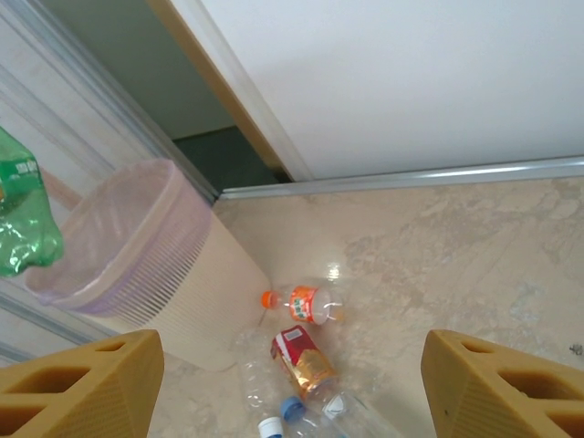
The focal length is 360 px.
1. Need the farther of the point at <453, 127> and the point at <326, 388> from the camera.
point at <453, 127>
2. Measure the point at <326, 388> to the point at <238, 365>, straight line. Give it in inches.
6.1
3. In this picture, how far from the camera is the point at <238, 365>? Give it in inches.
22.2
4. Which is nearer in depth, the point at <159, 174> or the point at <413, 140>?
point at <159, 174>
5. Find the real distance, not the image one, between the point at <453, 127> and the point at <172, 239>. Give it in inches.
20.7
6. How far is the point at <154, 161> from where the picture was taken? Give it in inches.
22.4
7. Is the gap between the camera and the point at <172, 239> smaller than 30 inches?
Yes.
